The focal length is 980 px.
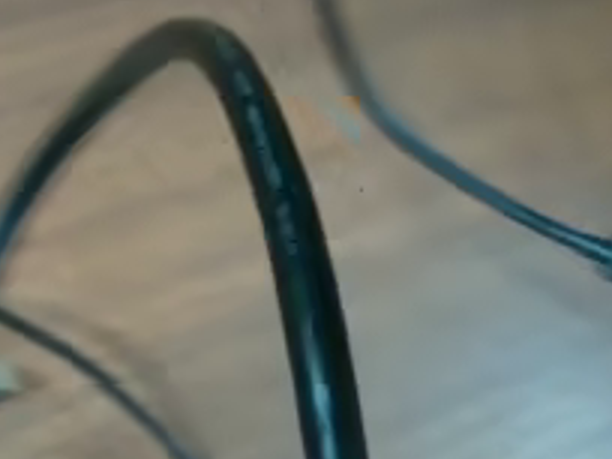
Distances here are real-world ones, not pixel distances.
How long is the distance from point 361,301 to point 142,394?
111 mm

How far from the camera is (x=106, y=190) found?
0.438 metres

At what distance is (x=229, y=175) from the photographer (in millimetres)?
458

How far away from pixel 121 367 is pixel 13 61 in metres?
0.145

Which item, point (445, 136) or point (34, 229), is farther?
point (445, 136)

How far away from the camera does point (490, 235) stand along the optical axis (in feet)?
1.603

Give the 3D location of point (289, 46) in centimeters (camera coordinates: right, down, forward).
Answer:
(-0.7, -8.8, 49.3)

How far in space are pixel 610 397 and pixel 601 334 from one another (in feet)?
0.108

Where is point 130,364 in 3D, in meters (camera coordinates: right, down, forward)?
(-0.074, 0.058, 0.412)

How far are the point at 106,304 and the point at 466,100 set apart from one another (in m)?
0.217

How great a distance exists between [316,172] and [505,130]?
0.363ft

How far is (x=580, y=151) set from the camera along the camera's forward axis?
52.5 cm

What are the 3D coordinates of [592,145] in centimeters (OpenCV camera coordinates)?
(15.6, -4.5, 52.8)

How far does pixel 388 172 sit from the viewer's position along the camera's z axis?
0.484 metres

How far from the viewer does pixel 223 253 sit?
443 millimetres

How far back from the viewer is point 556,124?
0.526 meters

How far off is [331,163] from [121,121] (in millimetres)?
100

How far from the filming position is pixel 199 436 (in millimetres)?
408

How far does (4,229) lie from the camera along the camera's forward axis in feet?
1.369

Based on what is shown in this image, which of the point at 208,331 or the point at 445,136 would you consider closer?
the point at 208,331
